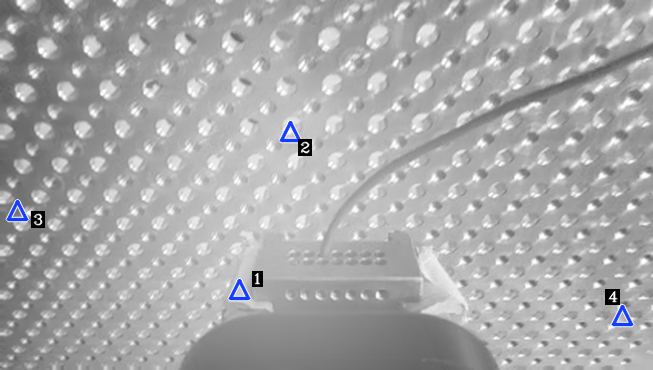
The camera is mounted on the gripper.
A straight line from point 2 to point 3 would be 16 cm long.
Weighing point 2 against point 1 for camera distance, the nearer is point 1.
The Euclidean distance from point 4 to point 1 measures 27 cm.
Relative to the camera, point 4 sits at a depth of 29 cm.
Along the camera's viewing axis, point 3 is 26 cm out.
